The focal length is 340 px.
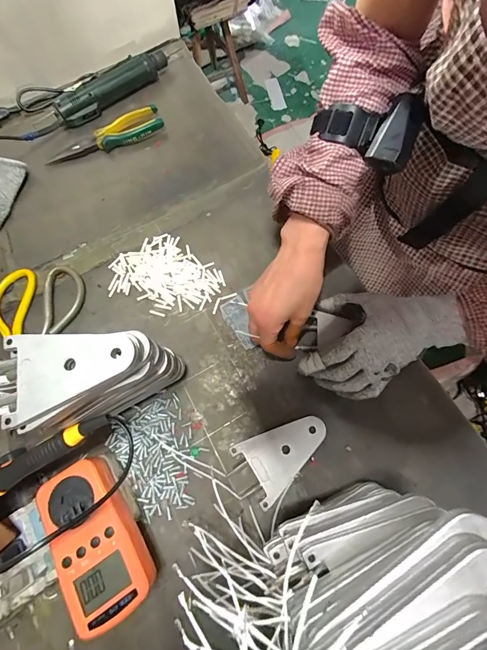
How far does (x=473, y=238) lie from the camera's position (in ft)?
1.43

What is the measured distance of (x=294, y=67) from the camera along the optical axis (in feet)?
4.72

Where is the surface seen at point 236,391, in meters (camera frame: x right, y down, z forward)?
(-0.009, 0.074, 0.424)

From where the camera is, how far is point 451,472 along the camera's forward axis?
1.288ft

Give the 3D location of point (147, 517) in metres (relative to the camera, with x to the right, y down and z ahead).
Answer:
(-0.102, 0.196, 0.390)

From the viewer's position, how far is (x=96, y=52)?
0.54m

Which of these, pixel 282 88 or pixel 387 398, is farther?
pixel 282 88

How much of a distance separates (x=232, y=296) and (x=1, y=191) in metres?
0.39

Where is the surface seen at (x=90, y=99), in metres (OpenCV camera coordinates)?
(-0.252, -0.375, 0.509)

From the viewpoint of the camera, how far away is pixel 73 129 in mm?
527

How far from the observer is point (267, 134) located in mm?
1379

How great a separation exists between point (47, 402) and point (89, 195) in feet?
1.20

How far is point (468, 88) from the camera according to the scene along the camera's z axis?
0.20 m

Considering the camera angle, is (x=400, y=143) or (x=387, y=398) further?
(x=387, y=398)

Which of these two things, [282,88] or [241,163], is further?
[282,88]

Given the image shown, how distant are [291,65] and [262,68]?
133mm

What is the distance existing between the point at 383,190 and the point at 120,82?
466 millimetres

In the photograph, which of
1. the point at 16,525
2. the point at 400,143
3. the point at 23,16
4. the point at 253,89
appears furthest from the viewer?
the point at 253,89

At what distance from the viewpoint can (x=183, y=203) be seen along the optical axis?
1.603 ft

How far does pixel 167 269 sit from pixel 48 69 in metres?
0.43

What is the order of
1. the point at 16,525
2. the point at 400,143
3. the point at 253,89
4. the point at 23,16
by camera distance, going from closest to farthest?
the point at 400,143, the point at 16,525, the point at 23,16, the point at 253,89

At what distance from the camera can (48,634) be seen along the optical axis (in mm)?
376

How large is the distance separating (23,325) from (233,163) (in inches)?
14.87
